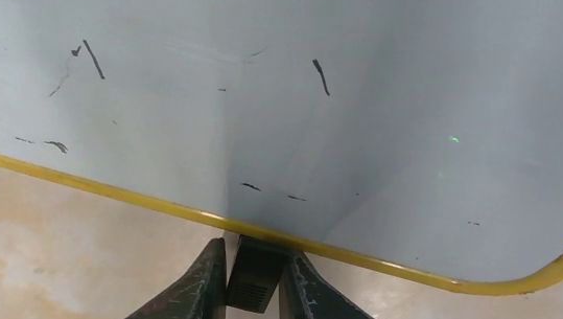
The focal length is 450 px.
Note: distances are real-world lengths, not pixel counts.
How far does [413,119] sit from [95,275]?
0.122 m

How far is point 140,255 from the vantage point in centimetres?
15.6

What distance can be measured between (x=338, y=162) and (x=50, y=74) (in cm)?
7.0

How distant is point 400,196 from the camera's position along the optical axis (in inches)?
4.53

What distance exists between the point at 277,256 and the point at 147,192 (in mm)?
42

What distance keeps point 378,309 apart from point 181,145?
0.089 metres

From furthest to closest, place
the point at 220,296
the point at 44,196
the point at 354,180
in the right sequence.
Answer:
the point at 44,196, the point at 354,180, the point at 220,296

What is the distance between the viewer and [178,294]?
0.092 meters

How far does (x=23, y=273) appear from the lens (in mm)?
159

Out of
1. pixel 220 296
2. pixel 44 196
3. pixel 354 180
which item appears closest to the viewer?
pixel 220 296

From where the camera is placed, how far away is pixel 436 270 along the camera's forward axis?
0.133 metres

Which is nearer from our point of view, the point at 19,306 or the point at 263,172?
the point at 263,172

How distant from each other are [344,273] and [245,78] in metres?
0.083

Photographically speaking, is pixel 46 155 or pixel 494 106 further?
pixel 46 155

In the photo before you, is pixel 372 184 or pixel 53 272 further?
pixel 53 272

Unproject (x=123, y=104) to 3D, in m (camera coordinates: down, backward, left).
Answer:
(-0.013, -0.104, 0.037)

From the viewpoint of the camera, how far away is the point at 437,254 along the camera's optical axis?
0.422 feet

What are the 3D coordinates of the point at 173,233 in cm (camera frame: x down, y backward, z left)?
(2.6, -15.5, 3.8)

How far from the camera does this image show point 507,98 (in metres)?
0.092

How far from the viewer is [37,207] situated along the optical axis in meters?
0.158

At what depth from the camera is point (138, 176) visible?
124 mm

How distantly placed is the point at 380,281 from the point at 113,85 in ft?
0.344

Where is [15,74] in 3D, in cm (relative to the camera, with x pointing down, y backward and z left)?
(-2.0, -10.4, 6.2)
